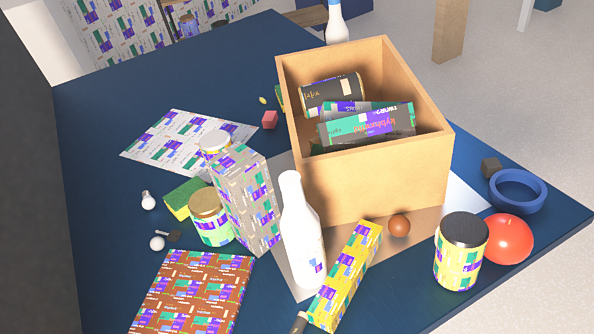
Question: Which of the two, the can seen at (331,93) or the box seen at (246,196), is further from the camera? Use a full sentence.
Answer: Of the can seen at (331,93) and the box seen at (246,196), the one with the larger depth is the can.

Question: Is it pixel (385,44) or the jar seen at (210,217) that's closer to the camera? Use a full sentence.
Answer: Pixel (385,44) and the jar seen at (210,217) differ in depth, and the closer of them is the jar seen at (210,217).

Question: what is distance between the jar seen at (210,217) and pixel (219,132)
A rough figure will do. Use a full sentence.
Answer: The real-world distance between the jar seen at (210,217) and pixel (219,132) is approximately 197 millimeters.

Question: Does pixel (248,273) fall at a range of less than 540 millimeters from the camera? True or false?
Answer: false

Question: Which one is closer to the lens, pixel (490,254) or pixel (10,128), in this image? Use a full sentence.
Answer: When pixel (490,254) and pixel (10,128) are compared by distance to the camera, the closer is pixel (490,254).

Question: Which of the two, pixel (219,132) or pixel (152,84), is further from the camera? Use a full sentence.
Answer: Measured from the camera, the farther of pixel (219,132) and pixel (152,84) is pixel (152,84).

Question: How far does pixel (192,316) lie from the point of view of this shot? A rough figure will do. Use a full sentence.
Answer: The camera depth at pixel (192,316) is 652 millimeters.

